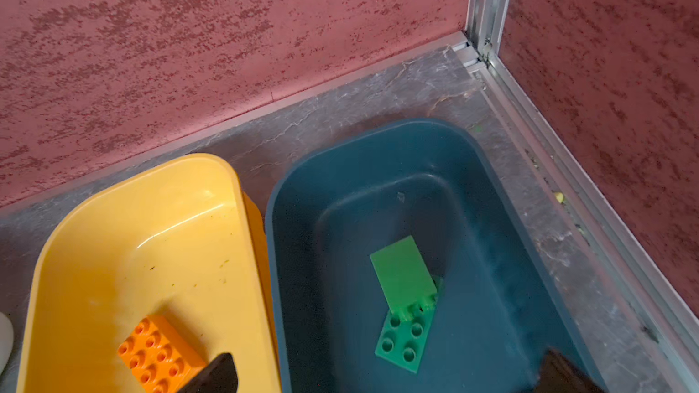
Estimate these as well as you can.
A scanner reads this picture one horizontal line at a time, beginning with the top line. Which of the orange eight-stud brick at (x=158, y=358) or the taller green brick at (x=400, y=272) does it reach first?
the taller green brick
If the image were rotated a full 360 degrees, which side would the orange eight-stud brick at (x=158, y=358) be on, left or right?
left
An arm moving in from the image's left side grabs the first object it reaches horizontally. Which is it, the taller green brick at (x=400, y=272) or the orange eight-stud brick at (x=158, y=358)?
the orange eight-stud brick
